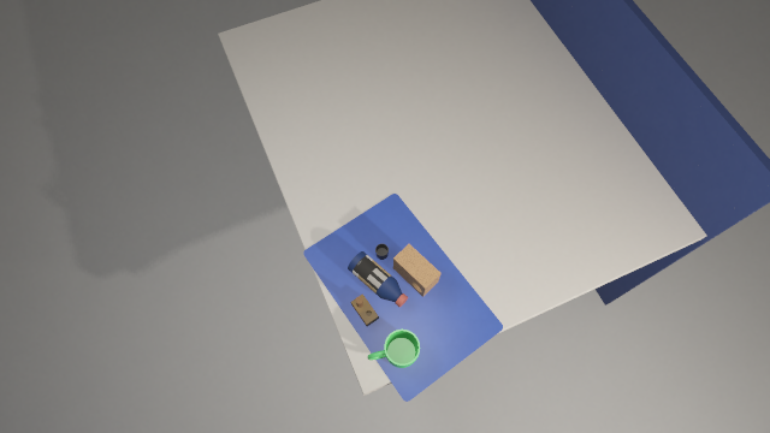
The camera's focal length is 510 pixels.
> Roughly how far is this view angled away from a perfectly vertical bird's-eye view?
24°.
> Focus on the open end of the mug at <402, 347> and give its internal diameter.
6.8 cm.
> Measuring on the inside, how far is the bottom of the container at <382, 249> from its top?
2.5 cm.
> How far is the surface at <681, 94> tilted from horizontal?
90°.
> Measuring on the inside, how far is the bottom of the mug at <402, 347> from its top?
6.0 cm.
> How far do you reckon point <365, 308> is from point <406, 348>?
12.5 cm.
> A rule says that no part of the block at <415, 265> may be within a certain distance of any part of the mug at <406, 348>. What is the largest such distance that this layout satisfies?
9.7 cm.
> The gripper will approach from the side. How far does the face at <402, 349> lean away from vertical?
90°.
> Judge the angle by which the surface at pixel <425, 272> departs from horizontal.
0°.
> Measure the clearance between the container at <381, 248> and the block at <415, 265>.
2.8 cm.
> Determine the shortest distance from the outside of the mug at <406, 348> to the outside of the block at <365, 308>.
5.3 cm.
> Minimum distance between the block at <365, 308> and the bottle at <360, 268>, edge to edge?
1.9 cm.
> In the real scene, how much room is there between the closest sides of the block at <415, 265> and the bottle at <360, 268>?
2.1 cm.
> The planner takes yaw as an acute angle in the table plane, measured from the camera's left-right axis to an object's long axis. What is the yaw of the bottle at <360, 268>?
42°.
